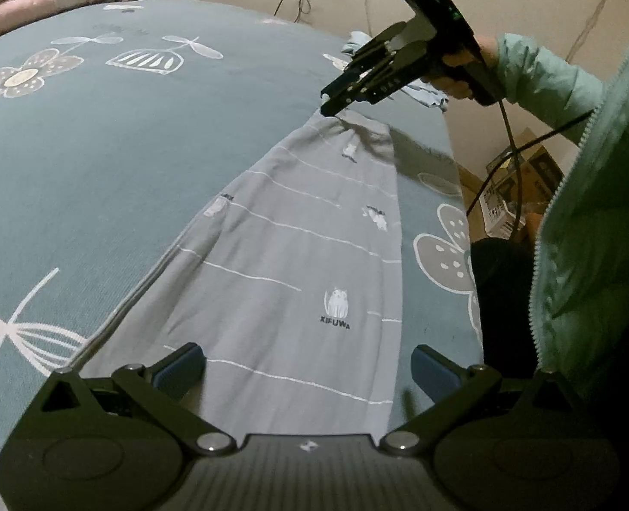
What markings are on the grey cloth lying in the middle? It has thin white lines and small white animal-like figures, one with dark lettering beneath it.
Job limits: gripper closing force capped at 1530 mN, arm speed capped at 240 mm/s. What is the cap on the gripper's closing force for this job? The gripper's closing force is capped at 1530 mN.
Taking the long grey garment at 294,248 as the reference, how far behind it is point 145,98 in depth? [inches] 2.1
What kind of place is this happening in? Indoors, on a bed
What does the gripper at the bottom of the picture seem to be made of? It seems to be made mostly of black plastic, with metal screws.
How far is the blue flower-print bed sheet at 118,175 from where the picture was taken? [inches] 7.5
